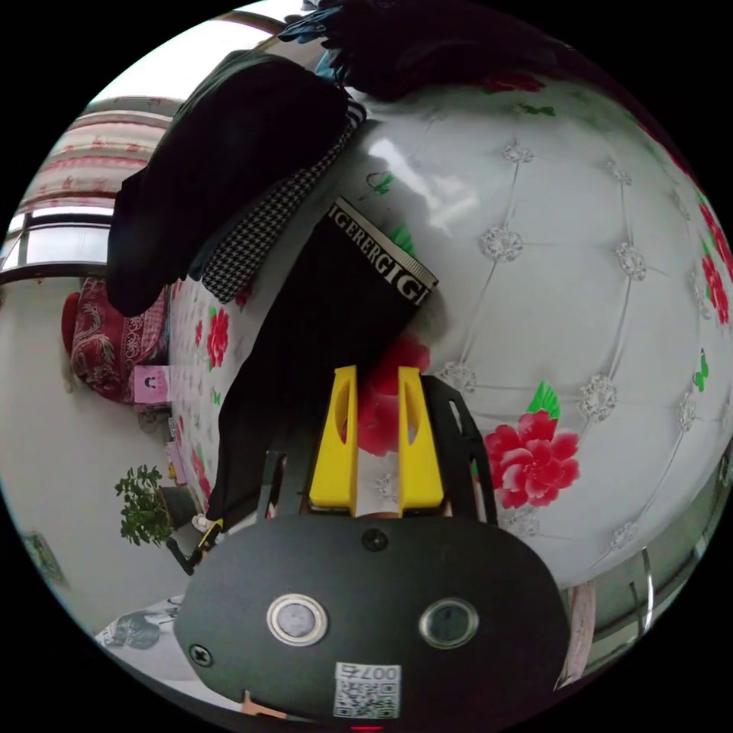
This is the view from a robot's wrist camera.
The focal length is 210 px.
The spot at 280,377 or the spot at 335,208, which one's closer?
spot at 335,208
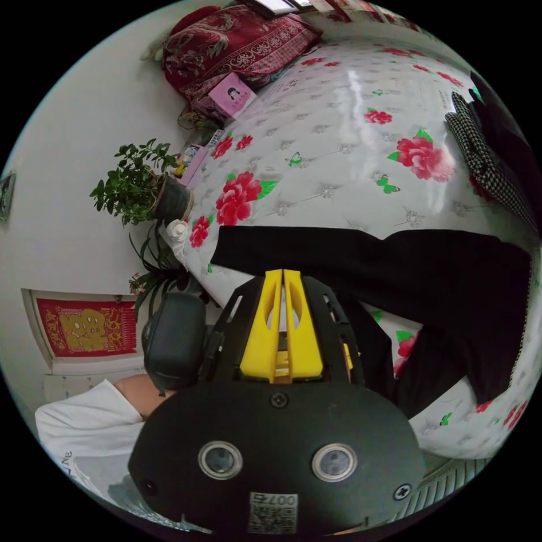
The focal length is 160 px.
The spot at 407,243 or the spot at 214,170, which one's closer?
spot at 407,243
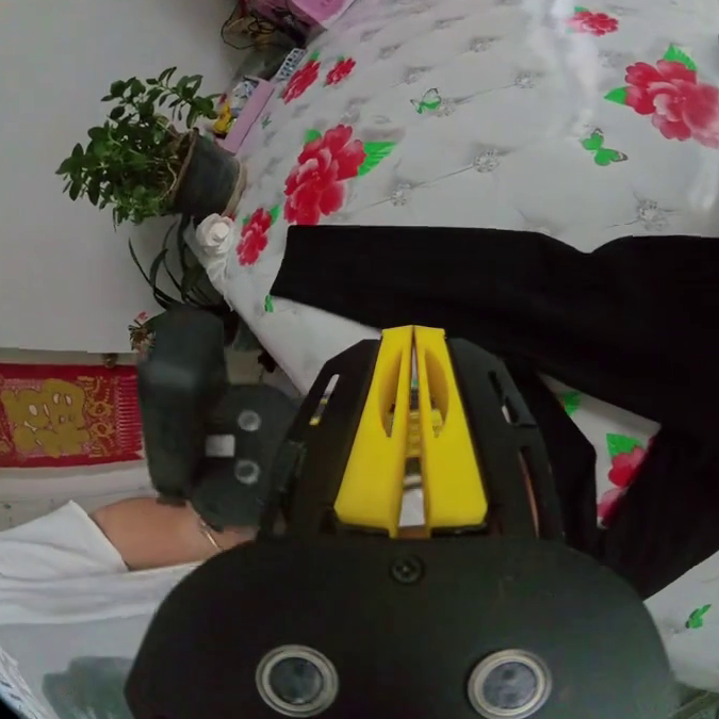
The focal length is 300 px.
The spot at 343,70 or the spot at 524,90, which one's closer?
spot at 524,90
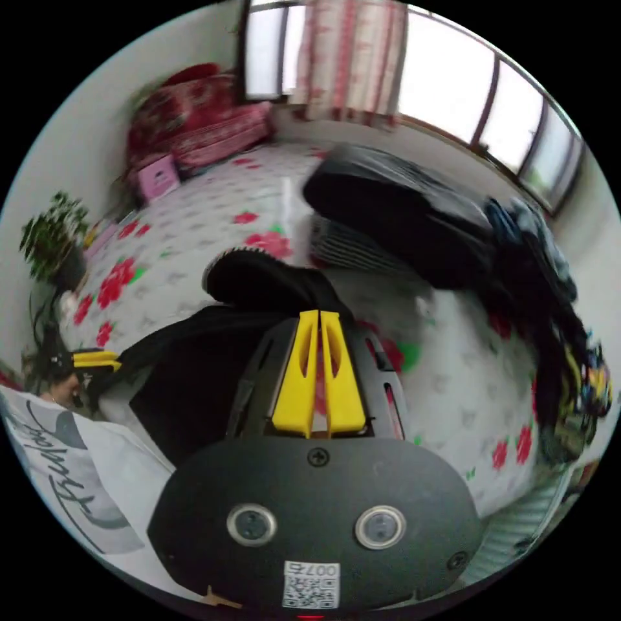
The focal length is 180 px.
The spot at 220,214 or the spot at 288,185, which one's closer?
spot at 220,214
